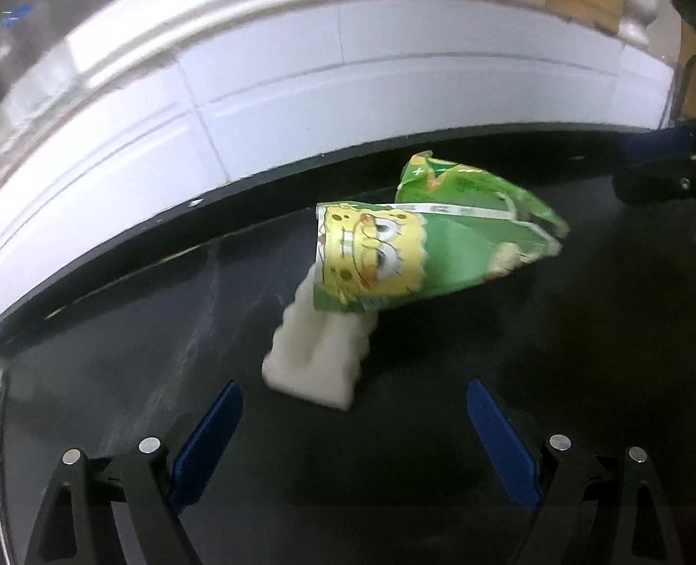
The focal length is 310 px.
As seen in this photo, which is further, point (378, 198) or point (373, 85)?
point (378, 198)

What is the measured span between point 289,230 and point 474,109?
20.0 centimetres

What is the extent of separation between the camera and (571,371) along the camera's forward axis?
152 millimetres

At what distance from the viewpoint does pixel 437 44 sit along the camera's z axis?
18.0cm

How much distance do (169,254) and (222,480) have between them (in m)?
0.205

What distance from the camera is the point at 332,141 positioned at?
0.236m

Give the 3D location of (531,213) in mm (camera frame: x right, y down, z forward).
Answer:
(119, -46, 174)

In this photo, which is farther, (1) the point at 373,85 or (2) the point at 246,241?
(2) the point at 246,241

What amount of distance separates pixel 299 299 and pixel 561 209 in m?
0.243

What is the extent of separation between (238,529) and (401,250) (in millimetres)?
176

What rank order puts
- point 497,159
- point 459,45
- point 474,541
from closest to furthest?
1. point 474,541
2. point 459,45
3. point 497,159

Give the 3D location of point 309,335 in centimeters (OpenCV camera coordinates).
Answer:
(-1.9, 2.7, 15.4)

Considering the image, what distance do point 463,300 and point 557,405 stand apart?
0.306 feet

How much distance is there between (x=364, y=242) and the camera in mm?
133

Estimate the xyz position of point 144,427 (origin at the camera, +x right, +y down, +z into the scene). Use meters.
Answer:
(-0.145, 0.101, 0.167)

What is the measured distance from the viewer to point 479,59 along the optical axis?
7.58 inches

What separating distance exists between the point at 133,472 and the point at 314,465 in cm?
11.4

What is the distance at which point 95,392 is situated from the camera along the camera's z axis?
186 mm

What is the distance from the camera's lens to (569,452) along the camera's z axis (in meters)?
0.058

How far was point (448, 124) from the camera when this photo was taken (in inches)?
9.58

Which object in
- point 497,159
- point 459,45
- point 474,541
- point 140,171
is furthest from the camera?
point 497,159

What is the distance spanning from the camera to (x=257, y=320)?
206mm

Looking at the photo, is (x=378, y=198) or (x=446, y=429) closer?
(x=446, y=429)
